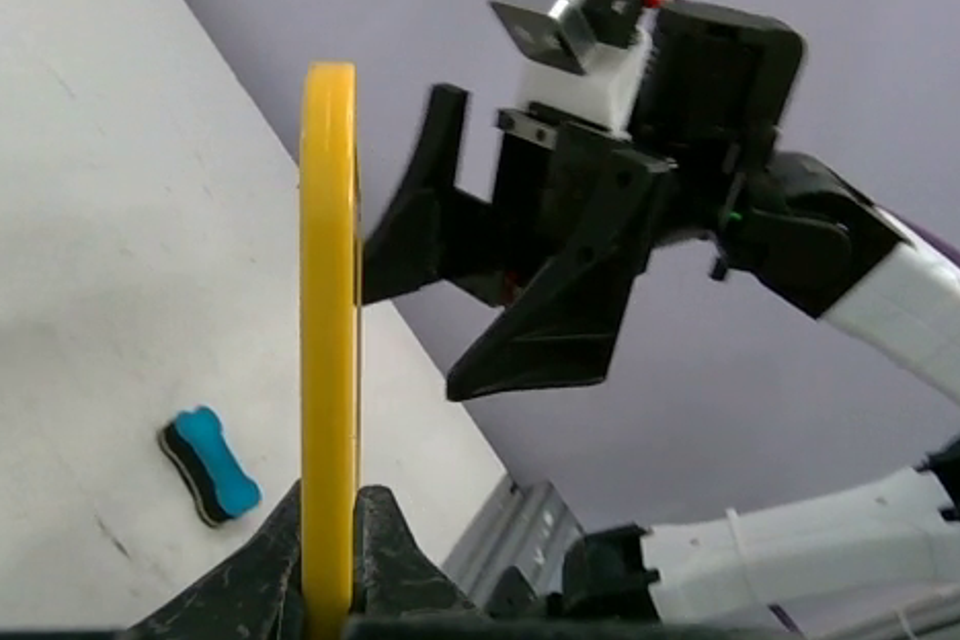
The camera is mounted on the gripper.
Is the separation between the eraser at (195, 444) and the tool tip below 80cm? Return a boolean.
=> True
